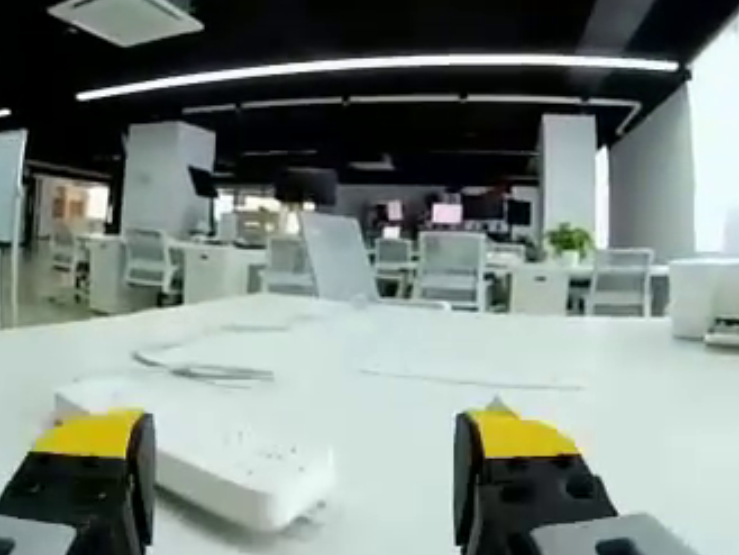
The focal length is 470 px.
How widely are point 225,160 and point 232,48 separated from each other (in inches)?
75.59

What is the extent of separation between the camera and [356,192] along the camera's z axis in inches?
238.90

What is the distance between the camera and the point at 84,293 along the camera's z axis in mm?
4283

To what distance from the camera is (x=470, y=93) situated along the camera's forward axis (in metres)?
5.149

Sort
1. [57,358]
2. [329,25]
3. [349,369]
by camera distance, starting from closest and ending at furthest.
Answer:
1. [57,358]
2. [349,369]
3. [329,25]

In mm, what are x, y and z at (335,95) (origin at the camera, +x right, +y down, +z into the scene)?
(-369, -2125, 5255)

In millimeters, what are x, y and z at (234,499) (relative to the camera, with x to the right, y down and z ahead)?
(-65, 119, 222)

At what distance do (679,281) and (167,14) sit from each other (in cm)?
349.7

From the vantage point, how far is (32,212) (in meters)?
4.554

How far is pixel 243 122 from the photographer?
572.2cm

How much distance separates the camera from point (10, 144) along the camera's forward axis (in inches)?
73.73

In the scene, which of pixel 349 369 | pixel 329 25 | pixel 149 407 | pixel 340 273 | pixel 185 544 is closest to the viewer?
pixel 185 544

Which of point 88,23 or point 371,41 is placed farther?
point 371,41

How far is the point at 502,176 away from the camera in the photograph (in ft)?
19.565

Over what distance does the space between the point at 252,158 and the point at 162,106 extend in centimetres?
134.6

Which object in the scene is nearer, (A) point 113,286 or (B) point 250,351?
(B) point 250,351

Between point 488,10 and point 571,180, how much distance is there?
278.0cm

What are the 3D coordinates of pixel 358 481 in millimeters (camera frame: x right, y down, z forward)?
(-4, 144, 312)

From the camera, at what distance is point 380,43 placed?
4.116 m

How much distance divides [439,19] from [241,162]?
331.1 centimetres

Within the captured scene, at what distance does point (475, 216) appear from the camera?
5.997 m

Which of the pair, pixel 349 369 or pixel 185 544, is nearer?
pixel 185 544

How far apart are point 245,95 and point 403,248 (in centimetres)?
261.0
